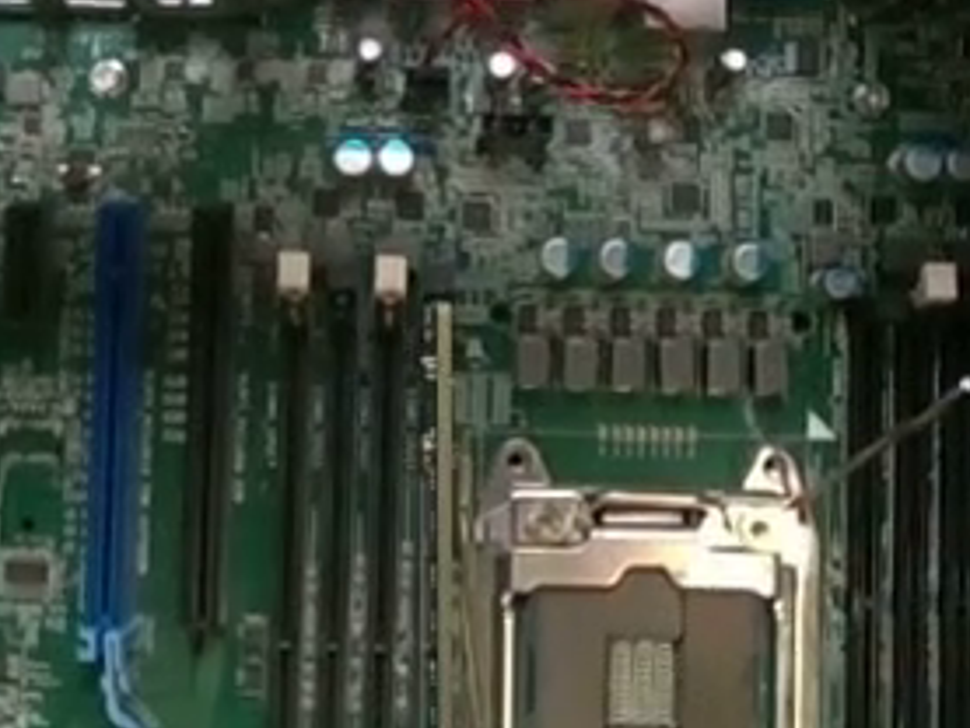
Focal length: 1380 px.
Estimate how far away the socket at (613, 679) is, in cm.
30.2
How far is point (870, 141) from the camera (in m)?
0.309
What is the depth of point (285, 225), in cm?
30.9
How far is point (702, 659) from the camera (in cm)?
29.9
